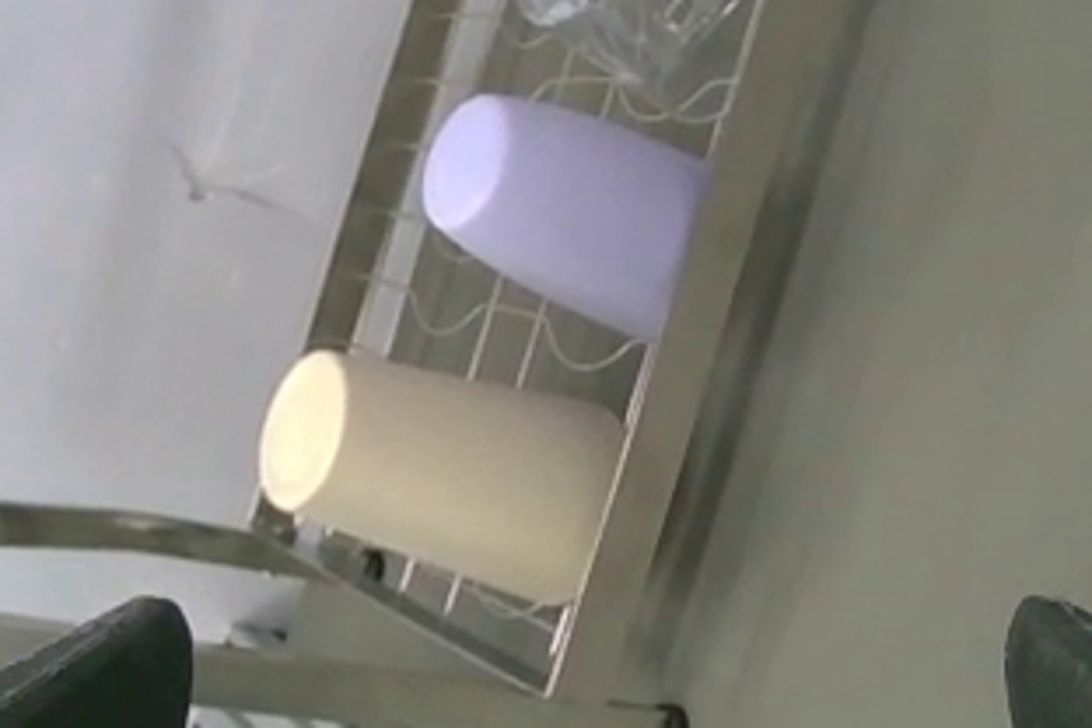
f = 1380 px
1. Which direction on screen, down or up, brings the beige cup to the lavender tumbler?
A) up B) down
A
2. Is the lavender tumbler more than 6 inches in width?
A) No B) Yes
A
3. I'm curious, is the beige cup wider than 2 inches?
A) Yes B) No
A
